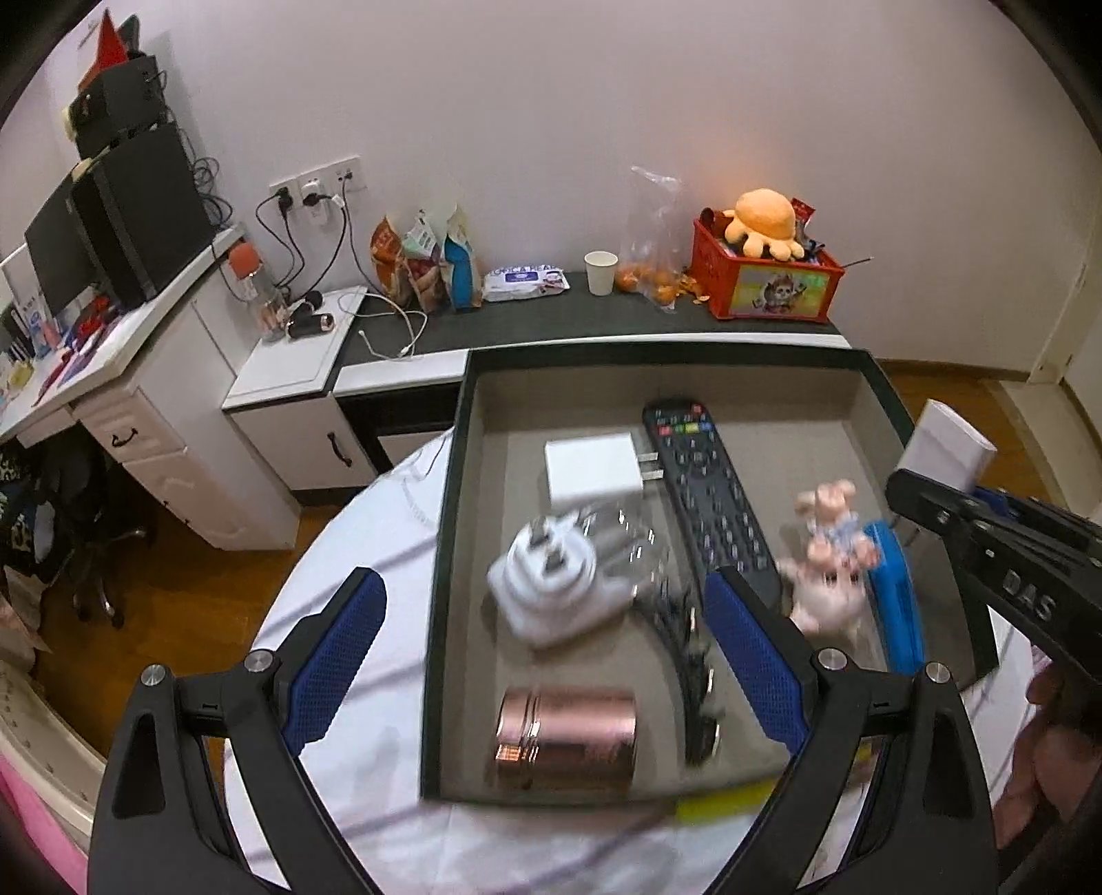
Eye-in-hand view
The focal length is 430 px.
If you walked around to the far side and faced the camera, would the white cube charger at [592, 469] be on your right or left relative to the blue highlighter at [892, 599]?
Right.

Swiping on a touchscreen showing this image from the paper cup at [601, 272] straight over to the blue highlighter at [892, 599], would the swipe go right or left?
Right.

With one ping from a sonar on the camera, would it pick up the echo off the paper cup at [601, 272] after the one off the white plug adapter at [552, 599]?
Yes.

